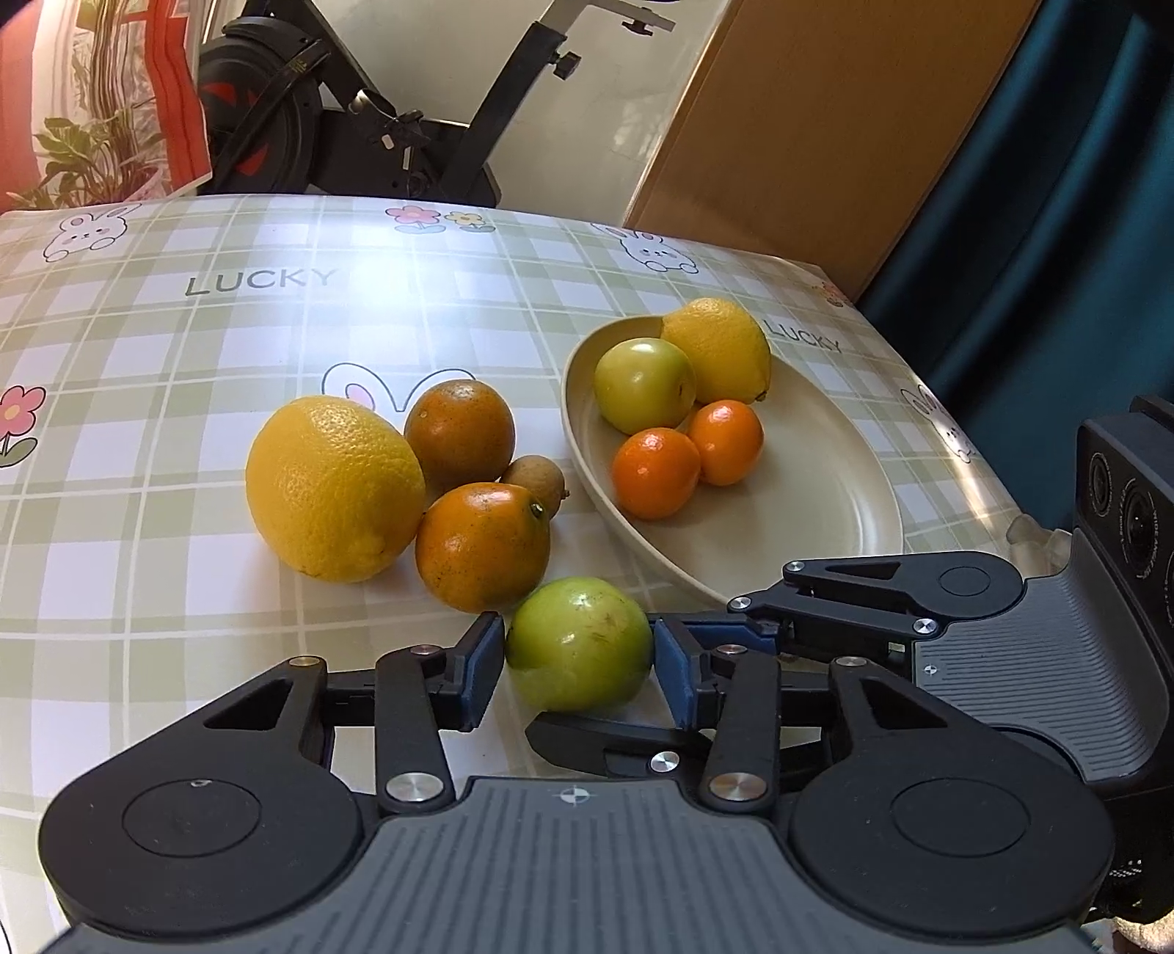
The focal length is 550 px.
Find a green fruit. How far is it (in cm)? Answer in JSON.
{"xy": [580, 641], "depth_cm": 13.9}
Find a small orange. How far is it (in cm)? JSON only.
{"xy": [658, 461], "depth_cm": 21.3}
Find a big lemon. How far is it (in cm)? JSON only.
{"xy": [332, 478], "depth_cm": 14.3}
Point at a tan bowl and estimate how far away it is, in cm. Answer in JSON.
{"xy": [817, 494], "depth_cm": 28.1}
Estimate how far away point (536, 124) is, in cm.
106.9
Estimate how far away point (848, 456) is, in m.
0.296
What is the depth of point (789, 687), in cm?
9.5
